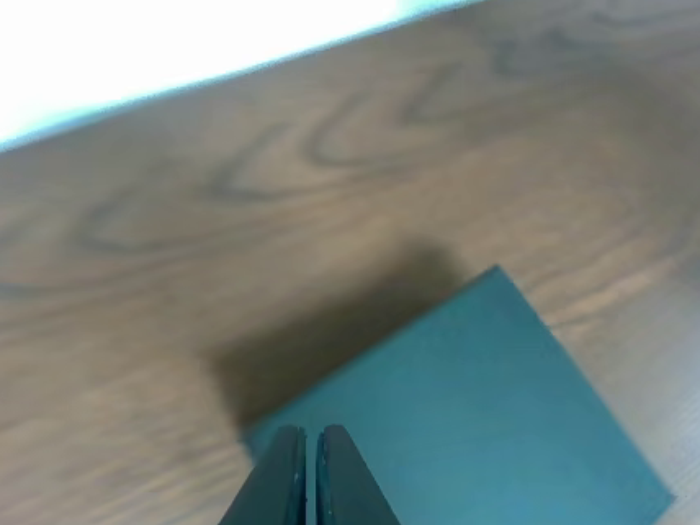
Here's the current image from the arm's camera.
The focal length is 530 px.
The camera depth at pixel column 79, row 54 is 37.6 cm.
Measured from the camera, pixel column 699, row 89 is 63.7 cm away.
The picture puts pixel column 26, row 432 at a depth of 33.1 cm.
